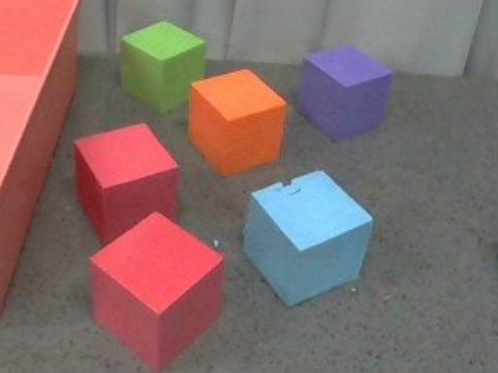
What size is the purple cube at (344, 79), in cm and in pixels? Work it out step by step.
True size ≈ 9.5 cm
Opposite edges: (338, 140), (349, 45)
Size in the image = √((349 − 338)² + (140 − 45)²) = 96 px
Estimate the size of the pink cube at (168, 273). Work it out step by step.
True size ≈ 8.1 cm
Opposite edges: (109, 332), (200, 242)
Size in the image = √((200 − 109)² + (332 − 242)²) = 128 px
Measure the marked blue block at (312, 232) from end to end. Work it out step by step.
True size ≈ 8.7 cm
Opposite edges: (251, 257), (365, 211)
Size in the image = √((365 − 251)² + (257 − 211)²) = 123 px
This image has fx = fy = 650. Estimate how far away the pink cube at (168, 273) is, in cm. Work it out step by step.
Distance = focal length × true size / size in the image = 650 × 8.1 / 128 = 41.1 cm
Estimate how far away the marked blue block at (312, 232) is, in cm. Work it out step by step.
Distance = focal length × true size / size in the image = 650 × 8.7 / 123 = 46.0 cm
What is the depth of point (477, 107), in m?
0.68
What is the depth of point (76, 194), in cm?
51.6
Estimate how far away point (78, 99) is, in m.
0.65
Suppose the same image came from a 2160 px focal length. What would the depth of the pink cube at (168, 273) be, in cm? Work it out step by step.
Distance = focal length × true size / size in the image = 2160 × 8.1 / 128 = 136.7 cm
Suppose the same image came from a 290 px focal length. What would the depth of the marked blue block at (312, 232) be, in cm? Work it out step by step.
Distance = focal length × true size / size in the image = 290 × 8.7 / 123 = 20.5 cm
